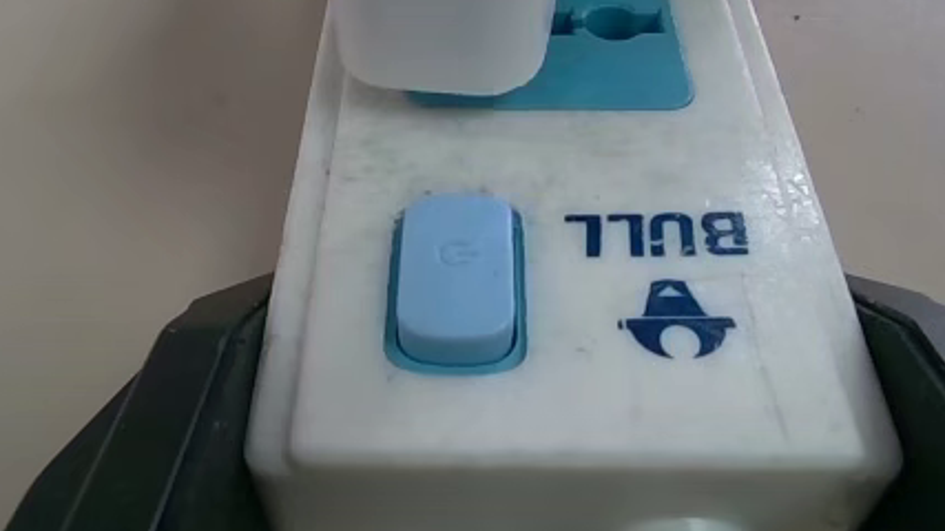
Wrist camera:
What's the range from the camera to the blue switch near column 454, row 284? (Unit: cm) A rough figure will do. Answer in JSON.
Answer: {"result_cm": 9}
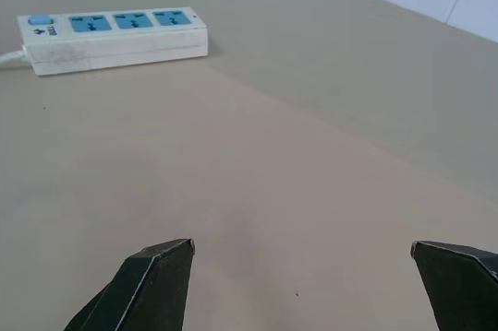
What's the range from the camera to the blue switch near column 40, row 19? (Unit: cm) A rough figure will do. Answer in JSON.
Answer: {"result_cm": 34}
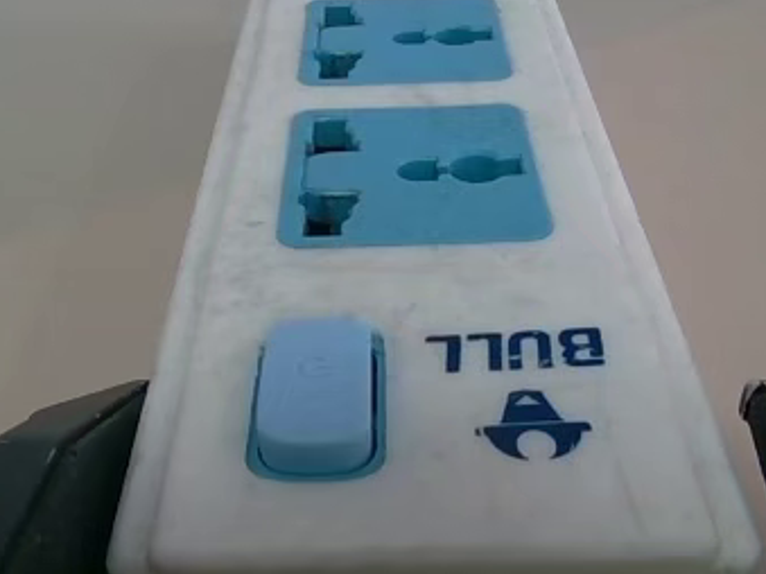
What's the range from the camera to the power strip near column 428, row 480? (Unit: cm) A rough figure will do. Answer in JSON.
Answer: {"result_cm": 8}
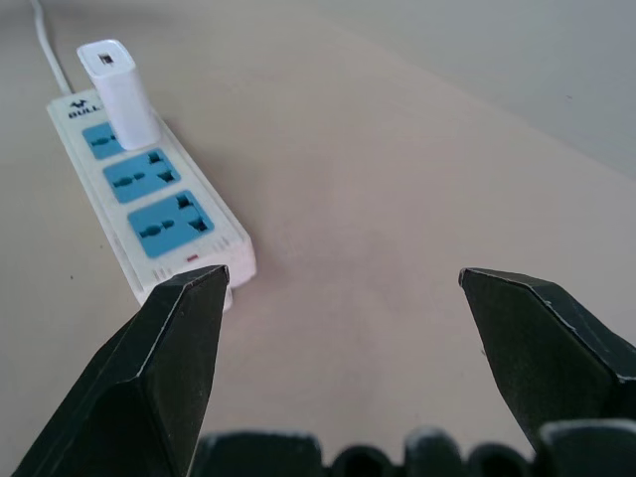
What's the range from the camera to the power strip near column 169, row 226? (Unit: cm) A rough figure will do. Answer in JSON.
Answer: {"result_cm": 20}
